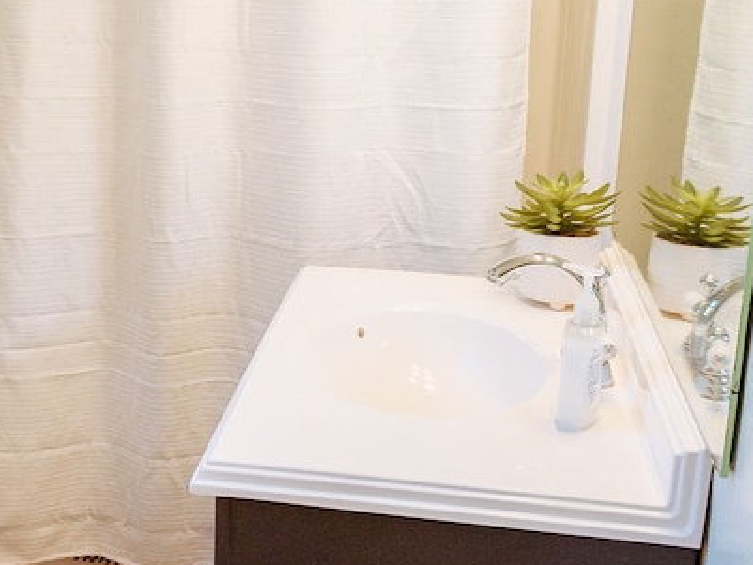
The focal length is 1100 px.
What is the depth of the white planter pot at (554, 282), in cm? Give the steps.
Edges: (511, 247), (607, 247)
Real size ≈ 14.1 cm
Apparent size = 607 − 511 = 96 px
Depth = focal length × real size ÷ apparent size = 1100 × 14.1 ÷ 96 = 161.6 cm
